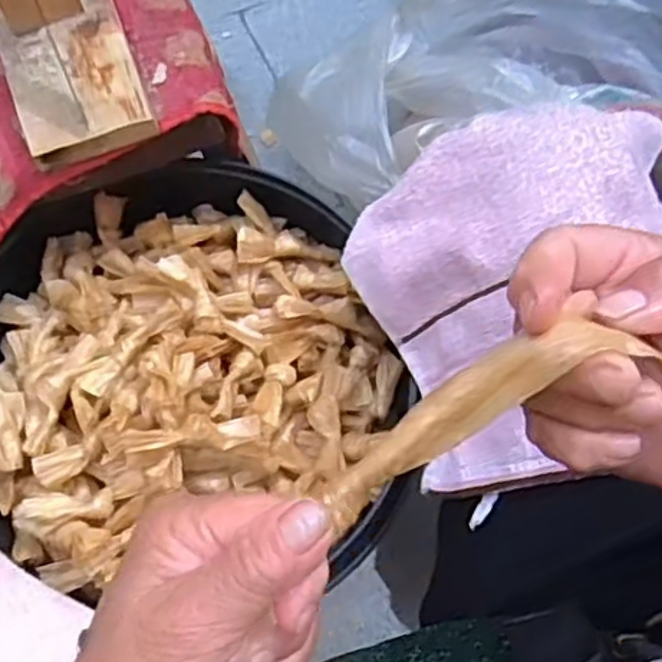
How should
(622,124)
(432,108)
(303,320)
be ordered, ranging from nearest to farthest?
1. (622,124)
2. (303,320)
3. (432,108)

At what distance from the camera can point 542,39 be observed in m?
0.783

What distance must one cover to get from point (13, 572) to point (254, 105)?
69.4 cm

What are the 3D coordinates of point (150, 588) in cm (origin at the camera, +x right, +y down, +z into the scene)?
(-5.5, 7.8, 24.8)

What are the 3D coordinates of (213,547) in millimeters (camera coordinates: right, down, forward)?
(-37, 69, 258)

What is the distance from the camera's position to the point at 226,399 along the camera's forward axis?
1.645 feet

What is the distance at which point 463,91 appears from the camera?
78.3 cm

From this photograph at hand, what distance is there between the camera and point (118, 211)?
0.591 metres

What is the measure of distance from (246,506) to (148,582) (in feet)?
0.123

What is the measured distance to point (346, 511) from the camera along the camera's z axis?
0.822 feet

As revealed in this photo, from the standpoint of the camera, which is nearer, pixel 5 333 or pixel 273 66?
pixel 5 333

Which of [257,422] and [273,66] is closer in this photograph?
[257,422]

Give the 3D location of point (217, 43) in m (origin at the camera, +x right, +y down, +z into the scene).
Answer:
(-0.140, -0.357, 1.019)

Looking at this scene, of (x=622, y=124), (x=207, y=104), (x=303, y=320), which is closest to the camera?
(x=622, y=124)

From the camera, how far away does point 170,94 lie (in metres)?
0.495

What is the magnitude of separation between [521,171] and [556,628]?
0.229 metres

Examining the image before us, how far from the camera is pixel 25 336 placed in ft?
1.860

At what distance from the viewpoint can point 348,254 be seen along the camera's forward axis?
49.7cm

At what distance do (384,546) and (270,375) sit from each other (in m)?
0.373

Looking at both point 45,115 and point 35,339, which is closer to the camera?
point 45,115

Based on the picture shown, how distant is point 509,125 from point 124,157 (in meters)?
0.233

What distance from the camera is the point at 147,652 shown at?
0.234 meters

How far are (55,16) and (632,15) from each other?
1.816ft
